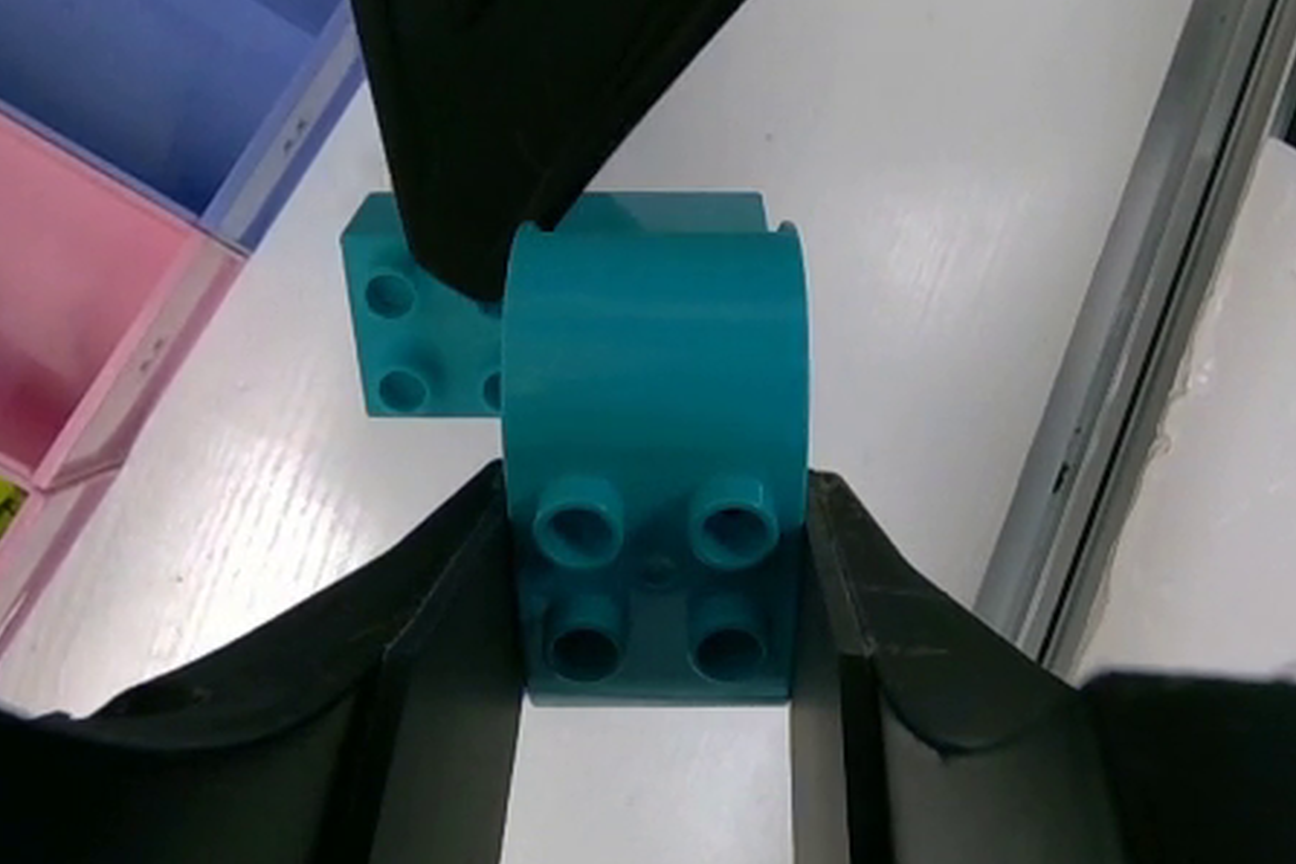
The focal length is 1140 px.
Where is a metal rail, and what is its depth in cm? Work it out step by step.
Position in the image: (1187, 158)
Endpoints: (1142, 133), (1251, 172)
Span in pixels = sqrt((1251 - 1142)**2 + (172 - 133)**2) = 116 px
Real span ~ 4.6 cm
Depth = focal length * real span / span in pixels = 1140 * 4.6 / 116 = 45.2 cm
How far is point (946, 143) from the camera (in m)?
0.412
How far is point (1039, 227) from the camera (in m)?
0.421
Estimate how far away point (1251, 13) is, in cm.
44.3
